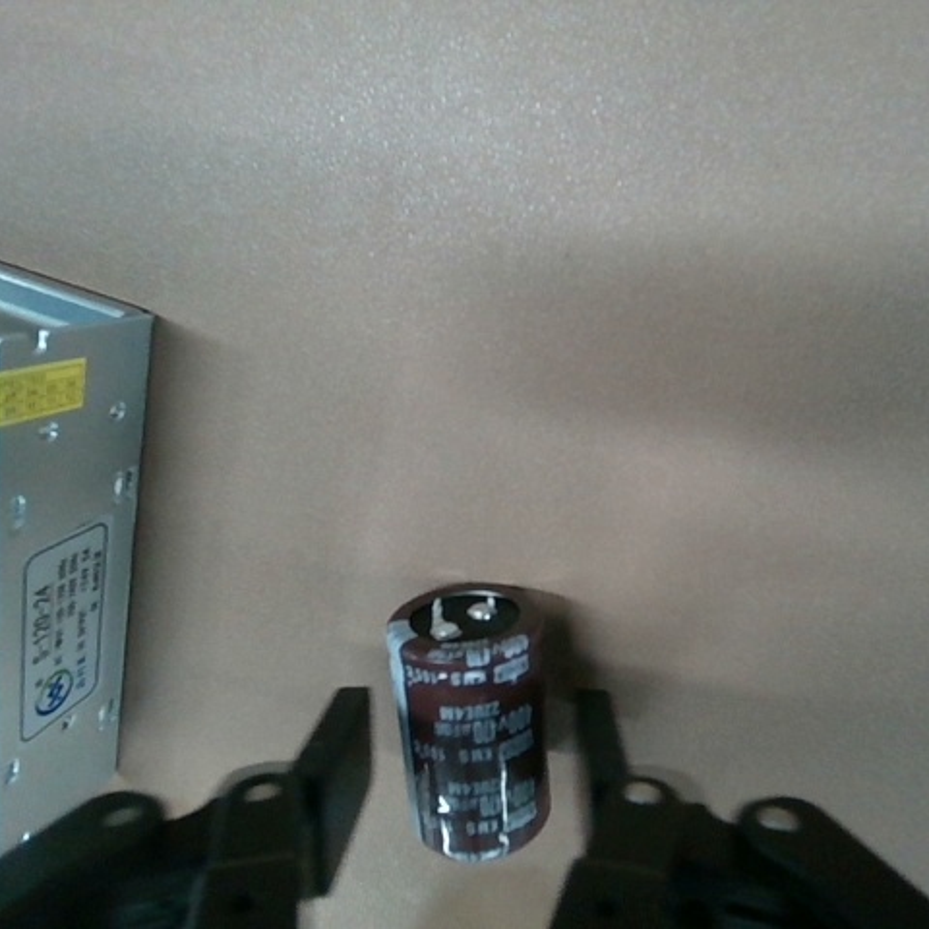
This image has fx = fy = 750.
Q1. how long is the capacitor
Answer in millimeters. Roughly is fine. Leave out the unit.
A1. 52

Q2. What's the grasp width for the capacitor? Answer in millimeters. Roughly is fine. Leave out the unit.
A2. 27

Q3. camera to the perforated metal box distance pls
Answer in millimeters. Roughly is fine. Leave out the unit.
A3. 129

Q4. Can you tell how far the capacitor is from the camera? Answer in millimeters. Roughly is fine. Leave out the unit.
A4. 138

